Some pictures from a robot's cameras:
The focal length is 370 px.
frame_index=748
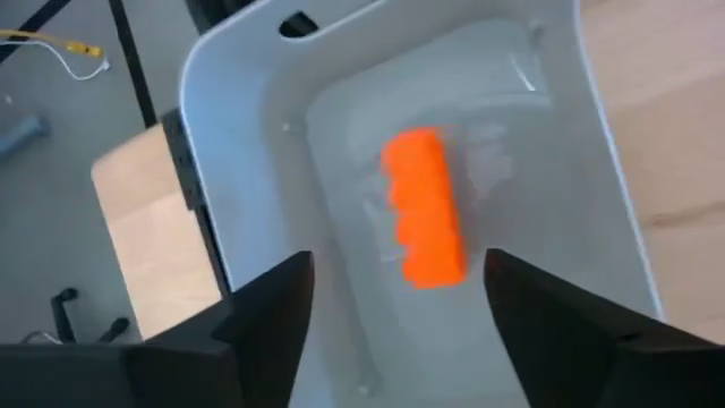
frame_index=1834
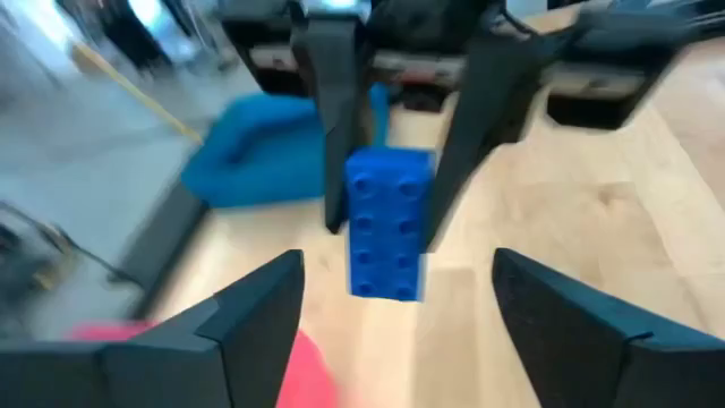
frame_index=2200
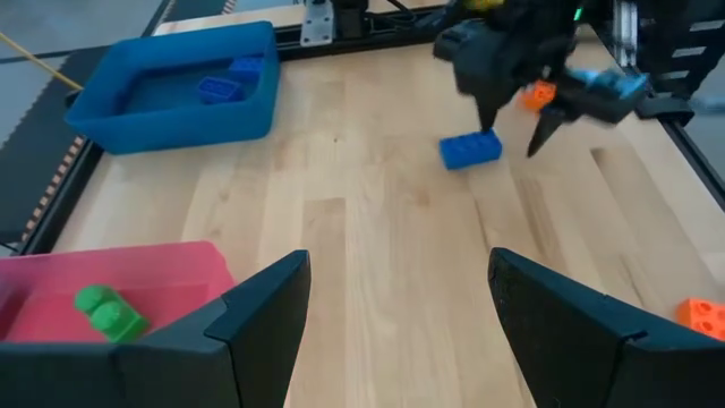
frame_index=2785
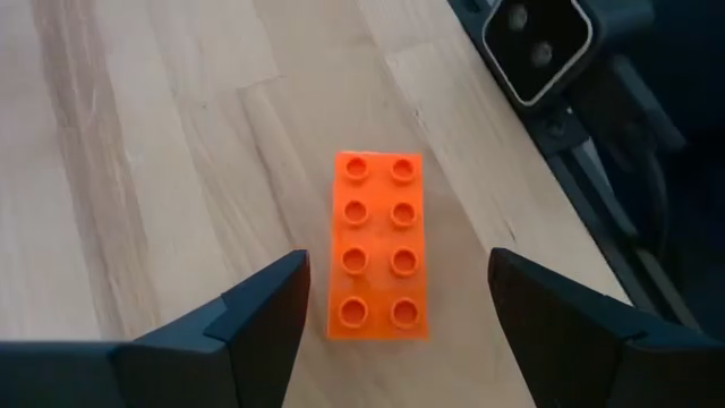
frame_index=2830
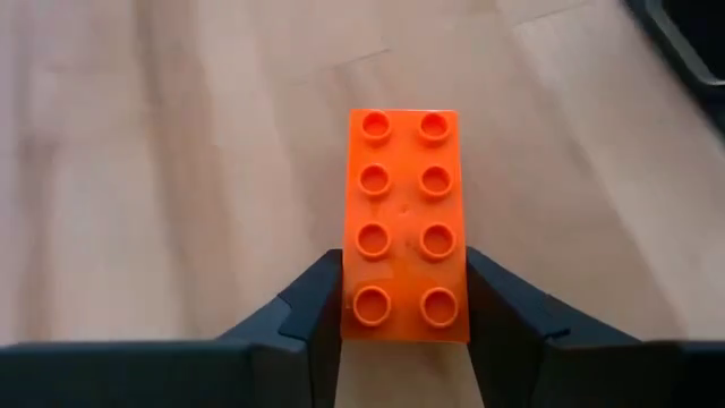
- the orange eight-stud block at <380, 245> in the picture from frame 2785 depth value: 12.1 cm
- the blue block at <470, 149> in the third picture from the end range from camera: 40.9 cm
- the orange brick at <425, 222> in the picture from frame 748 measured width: 2.6 cm
